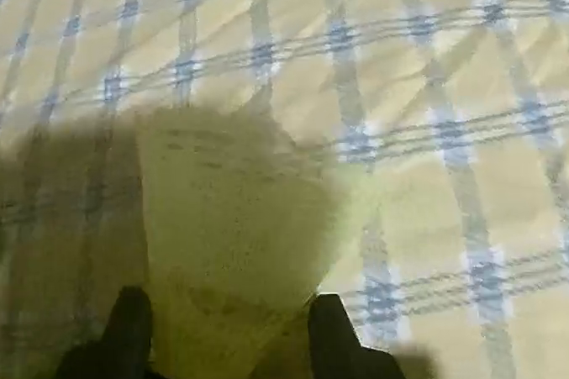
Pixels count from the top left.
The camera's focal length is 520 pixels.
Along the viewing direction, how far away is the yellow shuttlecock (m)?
0.103
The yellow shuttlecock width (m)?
0.043
